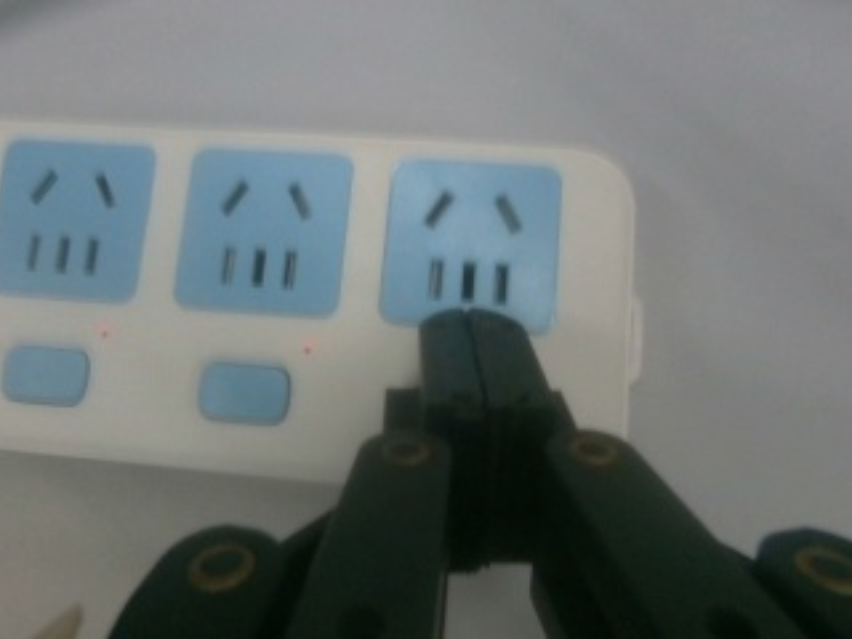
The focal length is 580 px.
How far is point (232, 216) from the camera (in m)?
0.119
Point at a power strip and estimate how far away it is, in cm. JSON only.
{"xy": [147, 294], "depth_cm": 11.7}
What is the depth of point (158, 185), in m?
0.121
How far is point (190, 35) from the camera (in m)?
0.159
